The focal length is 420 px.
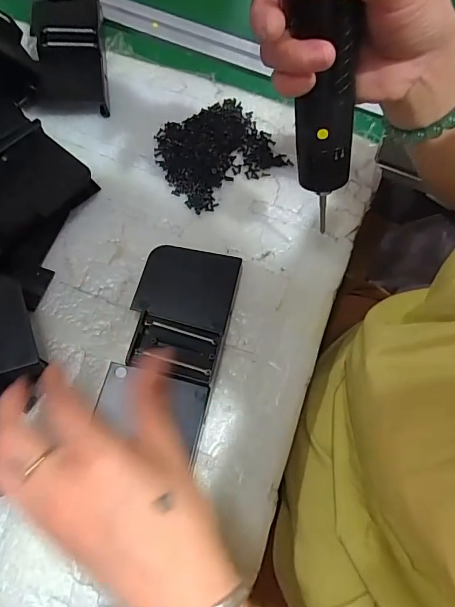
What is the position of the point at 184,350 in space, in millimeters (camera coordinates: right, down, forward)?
(-32, 31, 291)

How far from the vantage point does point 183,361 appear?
0.943 ft

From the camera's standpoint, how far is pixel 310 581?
344mm

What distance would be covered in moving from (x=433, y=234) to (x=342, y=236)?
71.6cm

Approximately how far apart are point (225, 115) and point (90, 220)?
17.0 cm

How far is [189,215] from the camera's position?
0.358m

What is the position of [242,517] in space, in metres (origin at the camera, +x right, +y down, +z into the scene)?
(0.007, 0.136, 0.280)

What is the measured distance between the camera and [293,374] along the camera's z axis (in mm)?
320

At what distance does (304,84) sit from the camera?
0.227 metres

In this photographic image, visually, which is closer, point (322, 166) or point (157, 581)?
point (157, 581)

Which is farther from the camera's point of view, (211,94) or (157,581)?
(211,94)

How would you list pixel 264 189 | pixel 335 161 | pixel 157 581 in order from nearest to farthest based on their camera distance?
1. pixel 157 581
2. pixel 335 161
3. pixel 264 189

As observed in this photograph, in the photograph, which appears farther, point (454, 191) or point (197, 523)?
point (454, 191)

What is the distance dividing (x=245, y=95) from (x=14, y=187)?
0.794ft

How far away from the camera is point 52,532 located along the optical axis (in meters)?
0.198

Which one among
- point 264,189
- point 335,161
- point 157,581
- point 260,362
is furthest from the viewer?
point 264,189

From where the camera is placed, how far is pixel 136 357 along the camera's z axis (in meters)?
0.283

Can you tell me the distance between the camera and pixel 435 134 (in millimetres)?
280

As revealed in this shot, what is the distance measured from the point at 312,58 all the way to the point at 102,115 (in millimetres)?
242

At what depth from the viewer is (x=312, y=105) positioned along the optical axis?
0.239 metres

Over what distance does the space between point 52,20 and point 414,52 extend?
384mm

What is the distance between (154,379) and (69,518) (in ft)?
0.259

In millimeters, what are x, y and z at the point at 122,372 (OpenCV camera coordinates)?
(-75, 46, 286)
